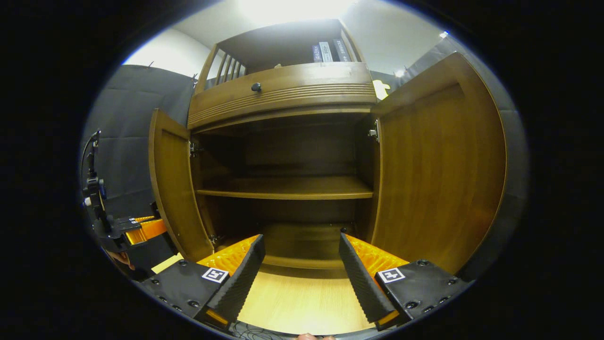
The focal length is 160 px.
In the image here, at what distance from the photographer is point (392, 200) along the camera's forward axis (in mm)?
229

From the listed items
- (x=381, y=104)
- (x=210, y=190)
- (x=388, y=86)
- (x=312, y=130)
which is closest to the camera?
(x=381, y=104)

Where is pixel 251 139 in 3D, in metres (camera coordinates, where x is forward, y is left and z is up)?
(0.701, 0.253, 0.194)

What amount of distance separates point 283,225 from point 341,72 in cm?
74.6

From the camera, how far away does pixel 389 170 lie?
242 mm

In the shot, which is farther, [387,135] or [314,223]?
[314,223]

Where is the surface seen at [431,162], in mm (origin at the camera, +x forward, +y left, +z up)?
(122, -142, 14)

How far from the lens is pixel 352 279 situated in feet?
0.280

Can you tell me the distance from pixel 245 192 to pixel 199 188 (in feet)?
0.600

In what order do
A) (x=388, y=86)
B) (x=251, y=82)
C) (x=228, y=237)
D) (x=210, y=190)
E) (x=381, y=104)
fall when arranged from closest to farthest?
(x=381, y=104), (x=251, y=82), (x=210, y=190), (x=228, y=237), (x=388, y=86)

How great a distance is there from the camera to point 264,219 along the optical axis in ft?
2.498

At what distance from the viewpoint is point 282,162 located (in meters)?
0.697

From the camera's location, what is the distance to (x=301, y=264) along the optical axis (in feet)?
1.416

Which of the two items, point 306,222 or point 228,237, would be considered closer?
point 228,237

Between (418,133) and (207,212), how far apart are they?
0.602 metres

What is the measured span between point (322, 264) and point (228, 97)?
65.1 cm

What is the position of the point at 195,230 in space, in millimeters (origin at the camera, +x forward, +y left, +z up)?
(365, 349, -207)

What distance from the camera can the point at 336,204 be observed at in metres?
0.686

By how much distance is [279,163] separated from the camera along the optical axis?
0.700 m

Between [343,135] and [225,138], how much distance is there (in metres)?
0.511

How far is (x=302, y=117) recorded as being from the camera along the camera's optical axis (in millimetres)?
375

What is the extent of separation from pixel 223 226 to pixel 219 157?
31.8cm

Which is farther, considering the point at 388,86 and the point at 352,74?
the point at 388,86
